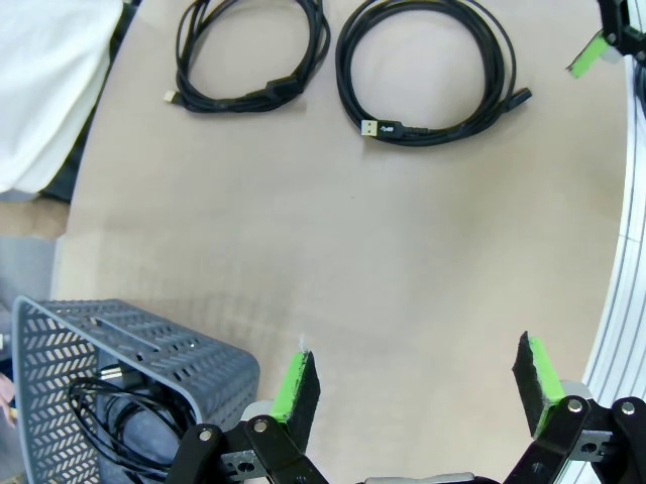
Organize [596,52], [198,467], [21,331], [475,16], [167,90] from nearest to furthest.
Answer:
1. [198,467]
2. [596,52]
3. [21,331]
4. [475,16]
5. [167,90]

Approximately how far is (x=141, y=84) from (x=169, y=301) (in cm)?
25.8

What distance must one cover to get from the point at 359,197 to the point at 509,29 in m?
0.235

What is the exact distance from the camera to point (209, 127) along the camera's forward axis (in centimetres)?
34.6

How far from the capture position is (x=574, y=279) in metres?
0.273

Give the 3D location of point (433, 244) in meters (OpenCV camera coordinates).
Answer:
(0.093, -0.003, 0.301)

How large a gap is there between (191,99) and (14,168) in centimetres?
25.0

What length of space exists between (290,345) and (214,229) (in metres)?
0.131

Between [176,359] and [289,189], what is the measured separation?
176 mm

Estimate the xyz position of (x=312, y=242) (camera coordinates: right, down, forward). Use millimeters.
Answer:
(-10, -5, 322)

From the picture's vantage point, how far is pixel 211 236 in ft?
1.122

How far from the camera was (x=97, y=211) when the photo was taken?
14.79 inches

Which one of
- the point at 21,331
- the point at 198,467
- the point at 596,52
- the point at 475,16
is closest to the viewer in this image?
the point at 198,467

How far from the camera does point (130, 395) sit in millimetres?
303

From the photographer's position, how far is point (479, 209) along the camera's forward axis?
0.962ft

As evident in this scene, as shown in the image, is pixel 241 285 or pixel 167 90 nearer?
pixel 241 285

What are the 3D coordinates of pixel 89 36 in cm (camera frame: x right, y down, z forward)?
(-28.9, -26.0, 32.9)

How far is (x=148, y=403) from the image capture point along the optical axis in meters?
0.309

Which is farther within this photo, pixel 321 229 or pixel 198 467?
pixel 321 229

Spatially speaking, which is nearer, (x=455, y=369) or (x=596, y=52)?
(x=596, y=52)

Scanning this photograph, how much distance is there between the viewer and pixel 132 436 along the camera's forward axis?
0.354 meters

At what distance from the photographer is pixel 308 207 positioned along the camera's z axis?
0.323 metres

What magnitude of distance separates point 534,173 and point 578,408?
0.261 meters
